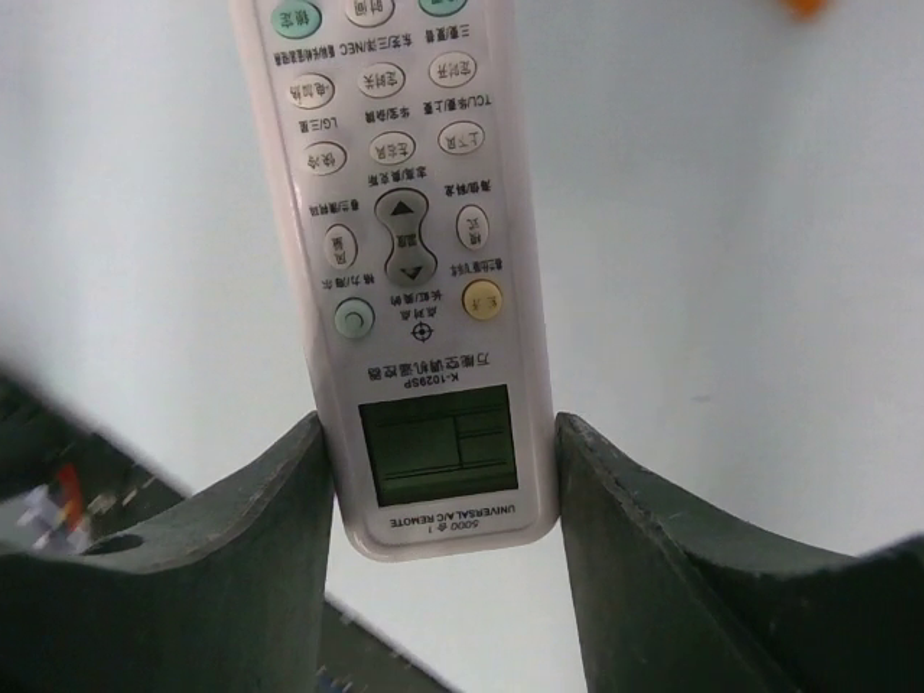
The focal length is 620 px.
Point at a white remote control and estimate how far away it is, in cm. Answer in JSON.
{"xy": [380, 75], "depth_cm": 10.5}
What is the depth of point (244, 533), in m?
0.076
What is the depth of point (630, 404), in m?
0.253
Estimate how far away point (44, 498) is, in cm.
50.5
